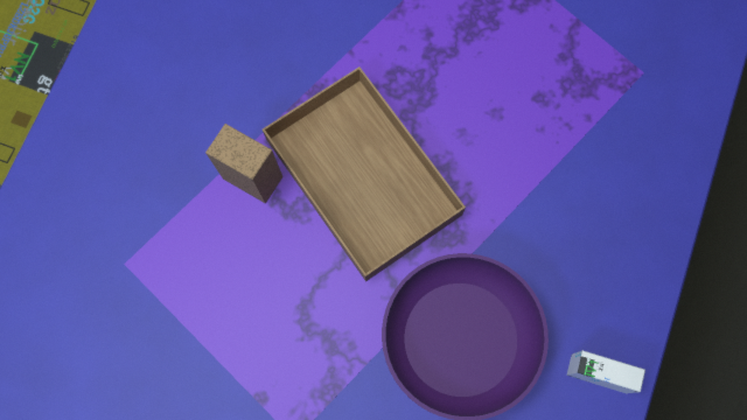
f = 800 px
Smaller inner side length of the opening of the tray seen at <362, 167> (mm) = 109
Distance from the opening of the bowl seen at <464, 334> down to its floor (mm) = 37
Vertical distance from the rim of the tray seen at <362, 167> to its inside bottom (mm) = 28
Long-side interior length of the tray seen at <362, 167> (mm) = 169
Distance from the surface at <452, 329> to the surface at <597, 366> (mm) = 130
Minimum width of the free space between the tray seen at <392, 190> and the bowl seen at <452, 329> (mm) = 23
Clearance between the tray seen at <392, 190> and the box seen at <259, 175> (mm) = 7
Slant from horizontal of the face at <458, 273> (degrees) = 50
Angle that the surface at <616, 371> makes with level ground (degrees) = 0
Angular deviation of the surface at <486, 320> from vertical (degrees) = 90
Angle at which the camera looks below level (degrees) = 75
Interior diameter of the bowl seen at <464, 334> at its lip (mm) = 137
